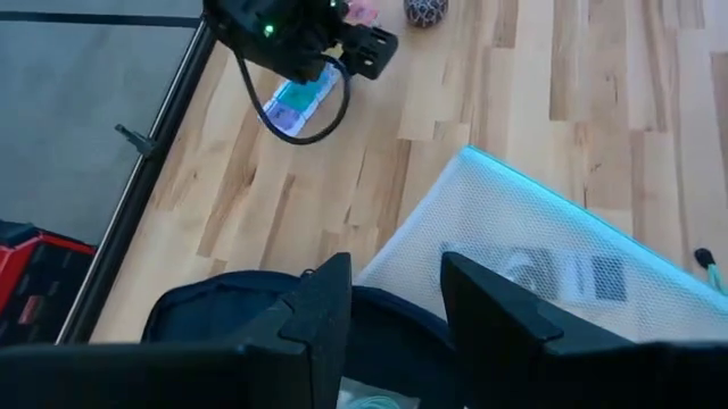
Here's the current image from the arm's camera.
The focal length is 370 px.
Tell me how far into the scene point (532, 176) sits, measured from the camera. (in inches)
16.6 in
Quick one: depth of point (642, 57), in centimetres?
45.4 cm
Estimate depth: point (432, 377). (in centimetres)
36.0 cm
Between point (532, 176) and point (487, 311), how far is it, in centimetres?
38.9 cm
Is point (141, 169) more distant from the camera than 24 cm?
yes
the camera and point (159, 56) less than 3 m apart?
yes
